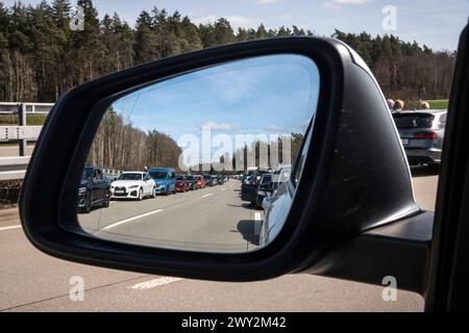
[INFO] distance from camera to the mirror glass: 20.6 inches
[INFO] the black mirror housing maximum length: 8.8 inches
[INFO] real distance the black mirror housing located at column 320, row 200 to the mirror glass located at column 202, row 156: 3.9 inches
